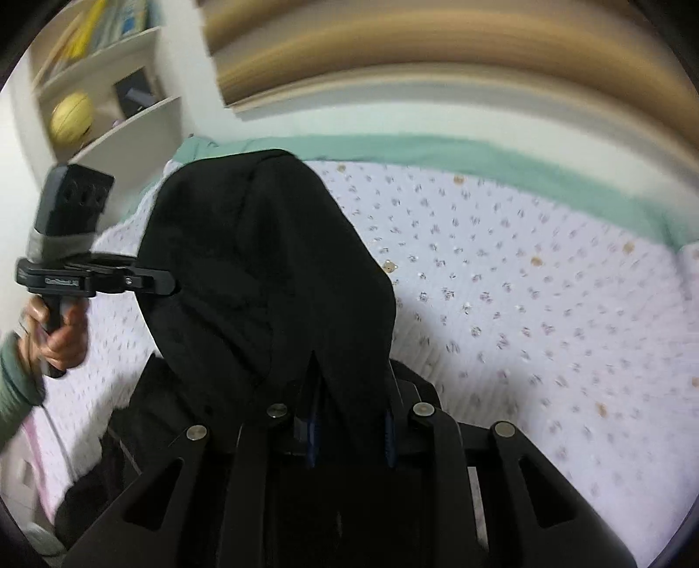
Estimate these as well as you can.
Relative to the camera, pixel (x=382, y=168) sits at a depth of 50.2 centimeters.
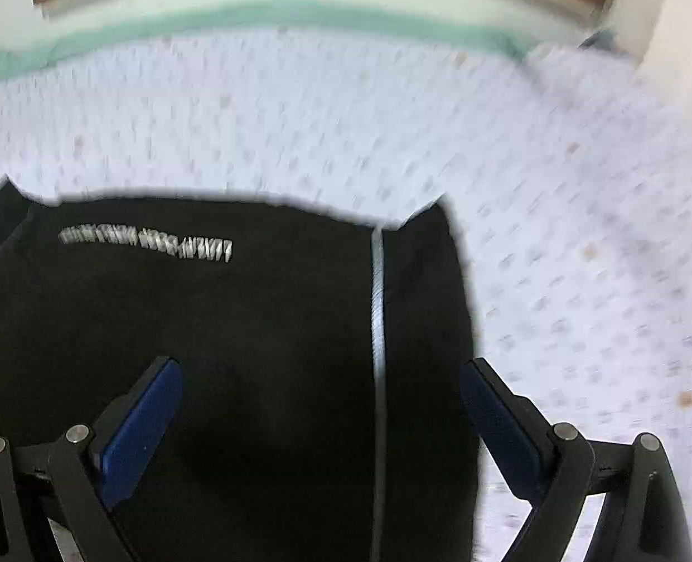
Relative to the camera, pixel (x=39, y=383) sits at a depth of 20.7 centimeters.
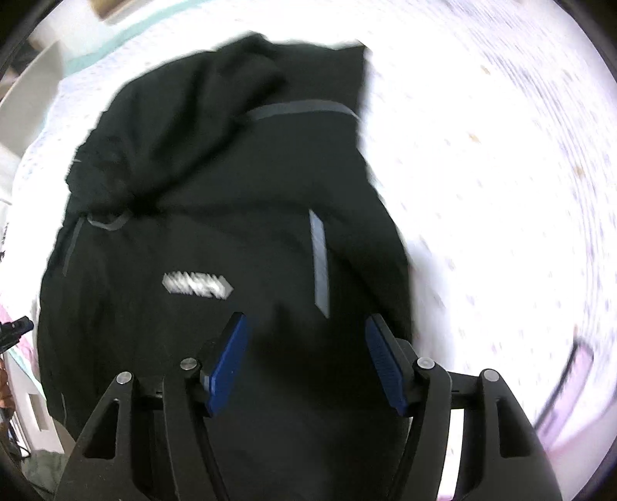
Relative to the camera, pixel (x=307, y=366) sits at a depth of 16.1 centimeters.
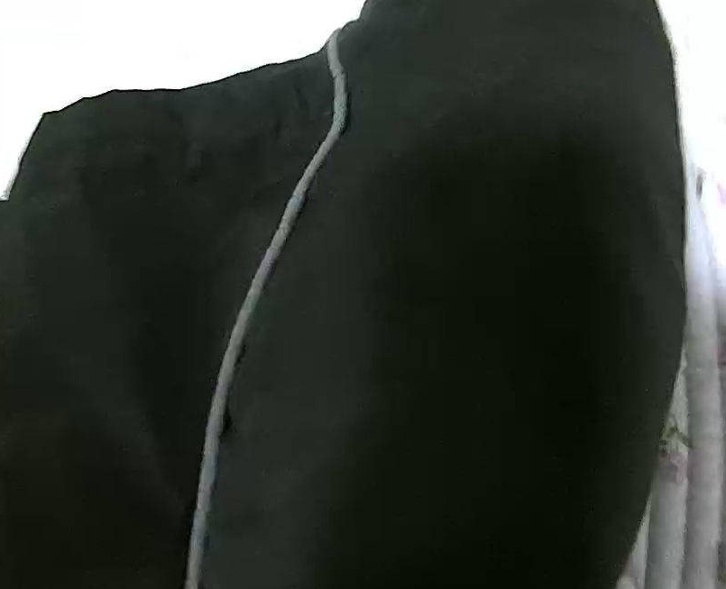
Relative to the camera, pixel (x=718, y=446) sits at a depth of 10.6 centimeters.
